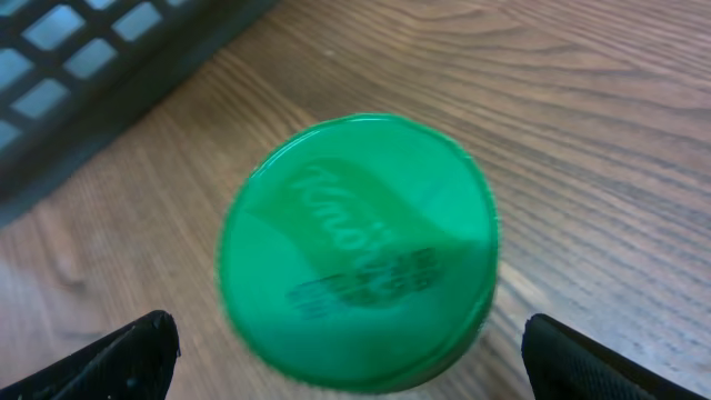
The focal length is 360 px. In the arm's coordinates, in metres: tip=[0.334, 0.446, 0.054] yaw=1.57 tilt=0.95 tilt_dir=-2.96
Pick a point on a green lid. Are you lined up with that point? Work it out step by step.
Green lid: at (359, 246)
Going straight down, the gripper lands at: (351, 330)
Error right in the image ≈ 0.008 m
Error up in the image ≈ 0.013 m
Image right, in the arm's axes = (cos(yaw), sin(yaw)) = (cos(1.57), sin(1.57)) = (0.001, 1.000)
Image up, in the arm's axes = (-sin(yaw), cos(yaw)) = (-1.000, 0.001)
Move = error right * image right + error up * image up = 0.008 * (0.001, 1.000) + 0.013 * (-1.000, 0.001) = (-0.013, 0.008) m
Goal = tip + move = (0.334, 0.446) + (-0.013, 0.008) = (0.321, 0.454) m
Length of the move = sqrt((-0.013)^2 + 0.008^2) = 0.015 m
Lined up (within 0.02 m)? 0.015 < 0.02, so yes
